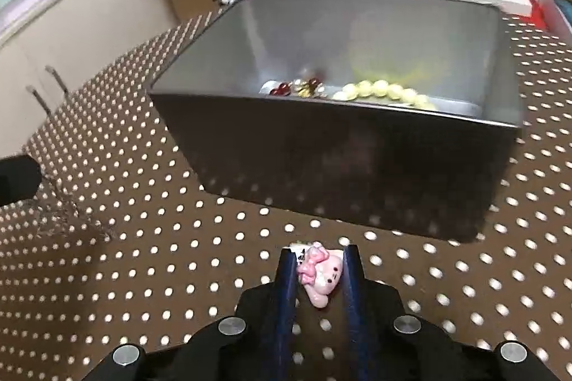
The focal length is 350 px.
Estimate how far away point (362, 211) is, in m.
0.14
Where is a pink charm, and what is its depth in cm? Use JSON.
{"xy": [321, 266], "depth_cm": 13.4}
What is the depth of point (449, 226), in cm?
13.3
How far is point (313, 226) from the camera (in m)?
0.16
